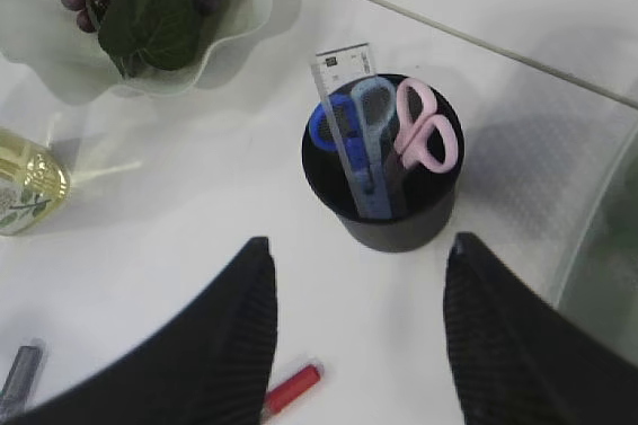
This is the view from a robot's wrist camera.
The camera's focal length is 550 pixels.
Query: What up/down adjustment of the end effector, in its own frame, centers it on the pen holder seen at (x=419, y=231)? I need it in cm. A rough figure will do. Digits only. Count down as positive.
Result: 10
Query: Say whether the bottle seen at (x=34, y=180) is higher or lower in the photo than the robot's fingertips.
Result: higher
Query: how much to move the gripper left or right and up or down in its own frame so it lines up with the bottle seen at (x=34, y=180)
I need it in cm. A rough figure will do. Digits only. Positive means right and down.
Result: (-21, 11)
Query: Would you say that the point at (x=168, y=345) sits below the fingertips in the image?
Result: yes
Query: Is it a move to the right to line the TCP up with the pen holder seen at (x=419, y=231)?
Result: yes
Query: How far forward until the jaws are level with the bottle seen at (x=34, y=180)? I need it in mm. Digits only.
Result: 236
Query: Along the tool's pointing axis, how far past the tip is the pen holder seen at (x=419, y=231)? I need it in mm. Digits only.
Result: 155
